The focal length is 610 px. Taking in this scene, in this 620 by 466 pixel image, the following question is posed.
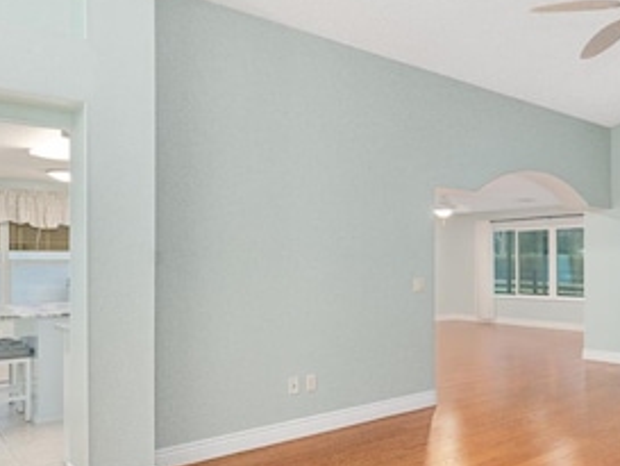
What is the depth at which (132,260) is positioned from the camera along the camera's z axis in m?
3.59

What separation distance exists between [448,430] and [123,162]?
2.76 meters

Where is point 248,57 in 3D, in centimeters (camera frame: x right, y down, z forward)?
(-34, -114, 431)

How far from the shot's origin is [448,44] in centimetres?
469

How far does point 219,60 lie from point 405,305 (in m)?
2.26

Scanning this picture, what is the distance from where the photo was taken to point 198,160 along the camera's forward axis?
4108 mm

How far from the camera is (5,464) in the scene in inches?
167

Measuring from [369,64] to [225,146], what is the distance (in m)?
1.37

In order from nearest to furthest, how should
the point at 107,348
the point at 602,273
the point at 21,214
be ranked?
the point at 107,348
the point at 602,273
the point at 21,214

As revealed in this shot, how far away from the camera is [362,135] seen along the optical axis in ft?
15.6

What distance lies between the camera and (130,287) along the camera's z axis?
359 cm

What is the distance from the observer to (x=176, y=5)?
4.09m

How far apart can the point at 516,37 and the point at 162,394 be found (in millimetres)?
3573

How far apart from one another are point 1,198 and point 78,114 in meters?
5.57

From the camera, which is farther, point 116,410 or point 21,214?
point 21,214

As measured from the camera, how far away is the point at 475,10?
13.9ft

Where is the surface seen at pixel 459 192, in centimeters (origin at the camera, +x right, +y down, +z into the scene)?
(139, -38, 544)

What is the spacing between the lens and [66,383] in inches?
155

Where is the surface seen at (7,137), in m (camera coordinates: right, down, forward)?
(-2.23, -0.72, 5.54)

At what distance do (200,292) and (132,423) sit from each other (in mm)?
890

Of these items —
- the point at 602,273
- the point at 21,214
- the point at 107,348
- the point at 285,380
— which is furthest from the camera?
the point at 21,214

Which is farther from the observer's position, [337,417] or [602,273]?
[602,273]

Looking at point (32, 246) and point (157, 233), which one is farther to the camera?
point (32, 246)
